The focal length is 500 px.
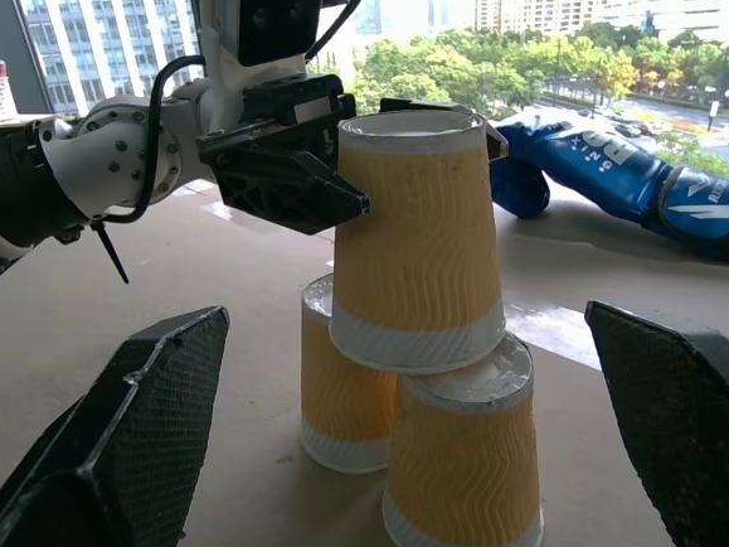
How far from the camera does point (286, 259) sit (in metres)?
0.497

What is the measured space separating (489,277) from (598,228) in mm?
377

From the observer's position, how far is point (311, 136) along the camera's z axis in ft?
0.774

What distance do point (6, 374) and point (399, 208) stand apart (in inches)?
13.19

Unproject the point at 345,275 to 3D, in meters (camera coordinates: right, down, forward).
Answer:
(-0.007, 0.001, 0.197)

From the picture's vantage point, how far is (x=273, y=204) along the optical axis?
194mm

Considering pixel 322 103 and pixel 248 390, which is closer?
pixel 322 103

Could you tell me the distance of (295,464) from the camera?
0.864 feet

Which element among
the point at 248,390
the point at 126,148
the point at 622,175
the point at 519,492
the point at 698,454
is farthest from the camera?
the point at 622,175

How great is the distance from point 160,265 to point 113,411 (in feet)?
1.561

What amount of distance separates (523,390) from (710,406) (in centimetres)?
12.3

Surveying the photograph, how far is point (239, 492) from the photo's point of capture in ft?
0.819

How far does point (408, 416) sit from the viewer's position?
19.9cm

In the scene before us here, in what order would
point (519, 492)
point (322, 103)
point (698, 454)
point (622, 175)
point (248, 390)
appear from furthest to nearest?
point (622, 175) > point (248, 390) > point (322, 103) > point (519, 492) > point (698, 454)

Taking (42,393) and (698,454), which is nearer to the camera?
(698,454)

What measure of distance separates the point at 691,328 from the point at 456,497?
140mm

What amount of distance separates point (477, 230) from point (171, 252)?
42.7 centimetres

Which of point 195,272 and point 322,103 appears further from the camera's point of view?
point 195,272

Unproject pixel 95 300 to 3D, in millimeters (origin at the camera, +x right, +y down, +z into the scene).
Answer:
(-241, 24, 448)

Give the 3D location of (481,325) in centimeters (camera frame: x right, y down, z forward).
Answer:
(4.4, 2.0, 19.2)

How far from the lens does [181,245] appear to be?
0.550 m

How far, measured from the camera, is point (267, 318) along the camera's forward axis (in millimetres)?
397

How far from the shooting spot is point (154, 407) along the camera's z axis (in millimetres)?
72
